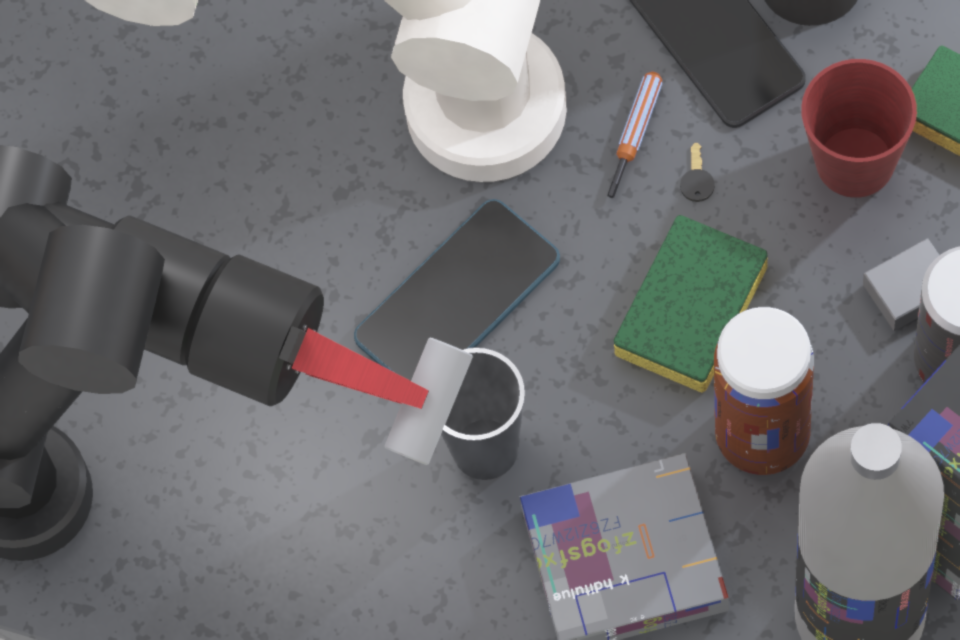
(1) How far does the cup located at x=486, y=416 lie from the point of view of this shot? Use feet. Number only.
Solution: 8.1
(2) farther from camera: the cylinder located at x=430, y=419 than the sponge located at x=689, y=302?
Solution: No
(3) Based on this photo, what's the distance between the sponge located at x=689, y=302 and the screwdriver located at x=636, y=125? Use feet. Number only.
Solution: 0.5
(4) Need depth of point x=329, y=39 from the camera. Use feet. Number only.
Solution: 8.5
